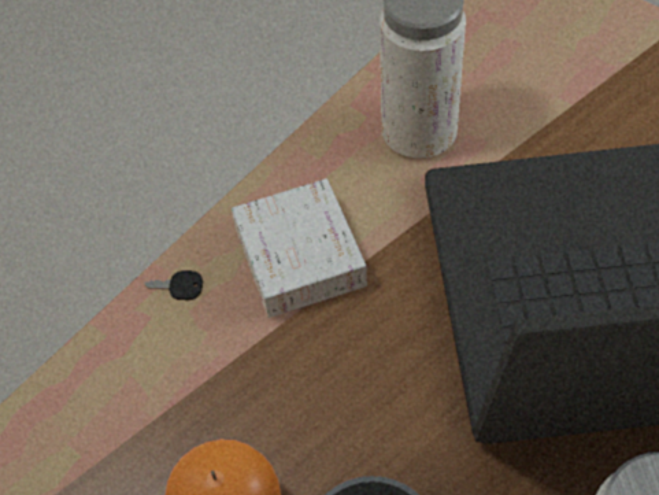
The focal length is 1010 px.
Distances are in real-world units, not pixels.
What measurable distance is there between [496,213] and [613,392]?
20.6 cm

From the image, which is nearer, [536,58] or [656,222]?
[656,222]

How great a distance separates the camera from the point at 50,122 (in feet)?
6.012

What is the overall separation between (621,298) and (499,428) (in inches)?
5.70

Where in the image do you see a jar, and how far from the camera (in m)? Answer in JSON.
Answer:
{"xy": [421, 63], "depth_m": 0.698}

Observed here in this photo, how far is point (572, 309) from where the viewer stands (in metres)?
0.691

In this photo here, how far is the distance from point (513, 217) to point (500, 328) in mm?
95

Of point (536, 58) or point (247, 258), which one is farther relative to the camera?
point (536, 58)

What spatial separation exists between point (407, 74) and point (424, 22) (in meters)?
0.047

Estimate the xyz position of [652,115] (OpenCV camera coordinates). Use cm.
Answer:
(25.7, -10.5, 80.1)

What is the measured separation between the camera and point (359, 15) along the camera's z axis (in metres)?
1.947

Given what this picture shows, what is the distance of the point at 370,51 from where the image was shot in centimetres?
189.1

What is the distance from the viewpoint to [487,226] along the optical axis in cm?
73.5

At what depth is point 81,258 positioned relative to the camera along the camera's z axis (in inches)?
65.26

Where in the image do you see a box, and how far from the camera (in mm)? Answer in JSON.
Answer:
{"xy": [299, 247], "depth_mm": 714}

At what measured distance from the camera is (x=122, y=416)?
0.678m

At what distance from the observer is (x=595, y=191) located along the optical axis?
748 mm

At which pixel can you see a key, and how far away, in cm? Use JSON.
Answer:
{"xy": [180, 285], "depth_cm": 73.1}

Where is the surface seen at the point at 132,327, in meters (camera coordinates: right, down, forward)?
(-0.141, 0.057, 0.718)
